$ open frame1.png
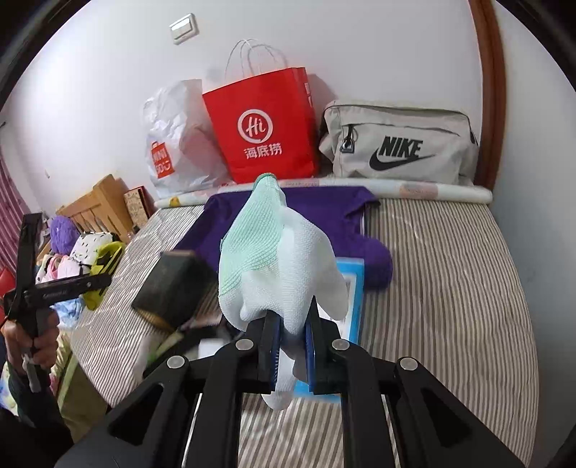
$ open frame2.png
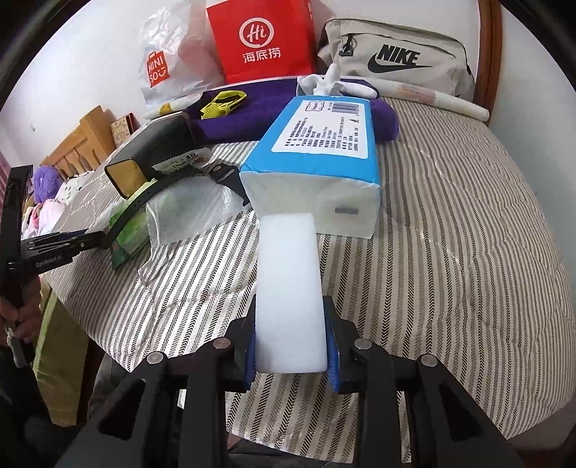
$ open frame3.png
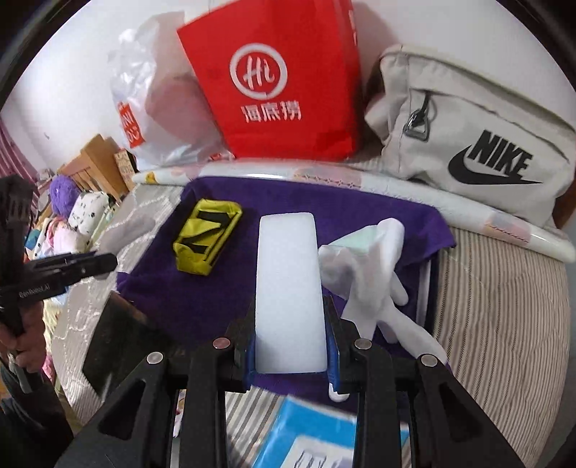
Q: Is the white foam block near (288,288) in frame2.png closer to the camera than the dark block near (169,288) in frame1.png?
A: Yes.
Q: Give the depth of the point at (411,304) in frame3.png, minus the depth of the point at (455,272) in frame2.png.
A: 44 millimetres.
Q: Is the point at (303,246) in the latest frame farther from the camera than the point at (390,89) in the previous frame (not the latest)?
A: No.
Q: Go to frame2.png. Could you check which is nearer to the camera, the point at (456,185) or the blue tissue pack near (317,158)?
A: The blue tissue pack near (317,158).
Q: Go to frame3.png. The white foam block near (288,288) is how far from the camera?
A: About 97 millimetres.
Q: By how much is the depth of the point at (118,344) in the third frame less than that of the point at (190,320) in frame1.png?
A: 140 millimetres.
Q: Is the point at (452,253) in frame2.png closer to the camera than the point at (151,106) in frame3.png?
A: Yes.
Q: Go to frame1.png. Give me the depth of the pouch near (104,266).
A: About 222 millimetres.
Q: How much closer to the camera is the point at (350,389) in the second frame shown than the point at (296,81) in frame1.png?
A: 303 millimetres.
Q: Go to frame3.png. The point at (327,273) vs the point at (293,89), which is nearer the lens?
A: The point at (327,273).
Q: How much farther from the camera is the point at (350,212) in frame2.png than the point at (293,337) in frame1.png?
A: 44 millimetres.
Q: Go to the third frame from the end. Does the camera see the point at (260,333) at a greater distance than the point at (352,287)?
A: No.
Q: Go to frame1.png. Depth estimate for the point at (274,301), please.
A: About 100 millimetres.
